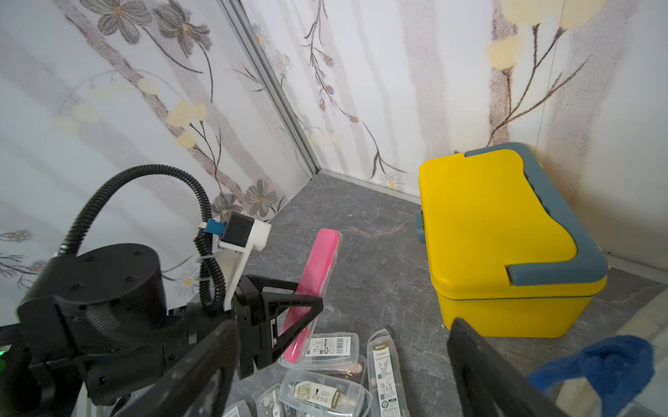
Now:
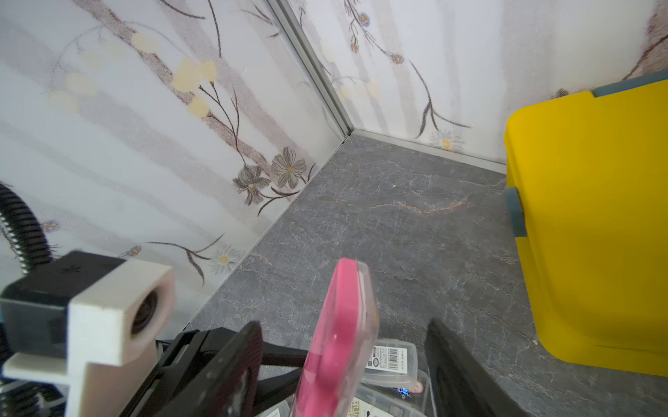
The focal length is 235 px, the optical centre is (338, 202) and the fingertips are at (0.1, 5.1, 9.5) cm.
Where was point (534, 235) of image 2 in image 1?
[427, 239]
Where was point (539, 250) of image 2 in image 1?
[429, 249]
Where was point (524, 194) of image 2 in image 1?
[424, 214]
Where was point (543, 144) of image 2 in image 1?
[437, 184]
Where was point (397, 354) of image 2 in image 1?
[343, 341]
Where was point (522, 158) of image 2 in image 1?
[424, 191]
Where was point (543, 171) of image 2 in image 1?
[435, 200]
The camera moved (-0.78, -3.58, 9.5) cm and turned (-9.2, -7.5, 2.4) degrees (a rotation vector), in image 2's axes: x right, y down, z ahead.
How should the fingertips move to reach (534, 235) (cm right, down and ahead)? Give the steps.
In image 1: (427, 239)
Lens distortion: small
Corrected for the turn = (427, 239) rotated by (9.2, 7.5, -2.4) degrees = (464, 197)
Parallax in x = 464 - 534 = -70 px
Pixels from centre = 464 - 338 = 126 px
Depth = (focal length * move right - pixels from centre * move ahead) / parallax = (235 * (-0.78) - 126 * 9.5) / (-70) = (-183.3 - 1197) / (-70) = -1380.3 / (-70) = 19.7 cm
Right of the camera ≈ 16.4 cm
Down from the camera ≈ 2.6 cm
From the fingertips = (right, down, depth) - fingertips = (16.4, 2.6, 19.7) - (0.1, 5.1, 9.5) = (16.3, -2.5, 10.2) cm
Is that point where the fingertips would close? no
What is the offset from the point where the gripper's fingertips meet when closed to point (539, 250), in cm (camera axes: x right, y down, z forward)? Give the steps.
In image 1: (429, 249)
Lens distortion: small
Corrected for the turn = (429, 249) rotated by (9.2, 7.5, -2.4) degrees = (466, 208)
Parallax in x = 466 - 539 = -73 px
Pixels from centre = 466 - 338 = 128 px
Depth = (focal length * move right - pixels from centre * move ahead) / parallax = (235 * (-0.78) - 128 * 9.5) / (-73) = (-183.3 - 1216) / (-73) = -1399.3 / (-73) = 19.2 cm
Right of the camera ≈ 16.4 cm
Down from the camera ≈ 3.7 cm
From the fingertips = (right, down, depth) - fingertips = (16.4, 3.7, 19.2) - (0.1, 5.1, 9.5) = (16.3, -1.4, 9.7) cm
Is that point where the fingertips would close? no
